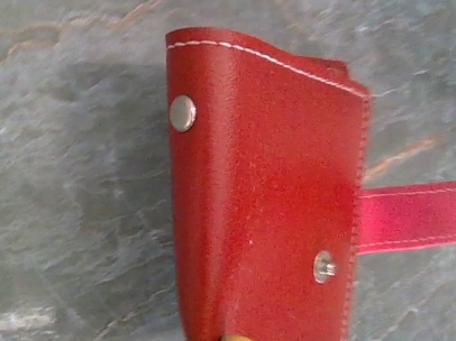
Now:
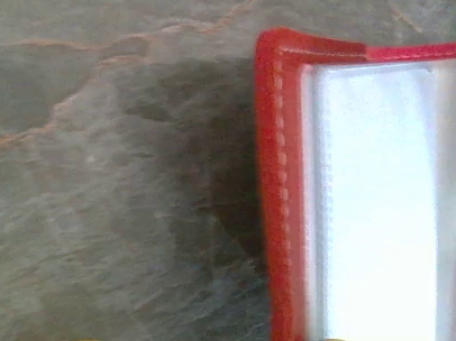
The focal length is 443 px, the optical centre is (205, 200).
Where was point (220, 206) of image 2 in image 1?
[125, 181]
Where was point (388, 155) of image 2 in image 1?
hidden
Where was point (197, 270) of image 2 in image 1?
[102, 238]
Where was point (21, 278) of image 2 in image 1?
out of view
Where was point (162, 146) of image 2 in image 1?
[70, 123]
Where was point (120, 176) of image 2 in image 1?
[30, 148]
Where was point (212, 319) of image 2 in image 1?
[117, 283]
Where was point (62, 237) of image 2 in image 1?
out of view
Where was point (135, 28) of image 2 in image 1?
[46, 17]
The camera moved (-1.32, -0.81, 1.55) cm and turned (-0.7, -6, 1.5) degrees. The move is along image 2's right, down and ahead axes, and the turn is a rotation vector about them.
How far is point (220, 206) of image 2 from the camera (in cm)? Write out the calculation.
In image 1: (125, 181)
Lens distortion: small
With the camera's turn undone = (125, 181) rotated by (0.7, 6, -1.5) degrees = (172, 177)
Shift in x = 172 - 220 = -48 px
Pixels from centre = 172 - 205 = -33 px
Depth = (focal length × move right - pixels from centre × move ahead) / shift = (443 × (-1.32) - (-33) × 1.55) / (-48) = (-584.76 - (-51.15)) / (-48) = -533.61 / (-48) = 11.1 cm
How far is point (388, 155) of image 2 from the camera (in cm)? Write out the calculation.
In image 1: hidden, so can't triangulate
Depth ≈ 11.7 cm
